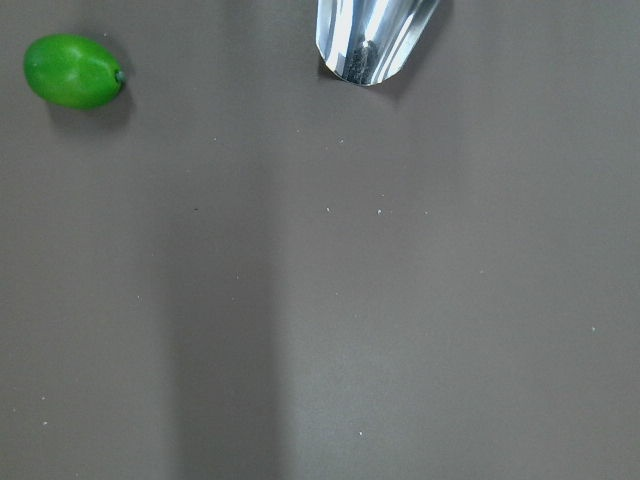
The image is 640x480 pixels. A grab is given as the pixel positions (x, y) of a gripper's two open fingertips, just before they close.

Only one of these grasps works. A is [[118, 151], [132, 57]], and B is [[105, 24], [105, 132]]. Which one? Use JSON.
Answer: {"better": "B", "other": "slips"}

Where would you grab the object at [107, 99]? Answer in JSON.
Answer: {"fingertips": [[81, 125], [89, 31]]}

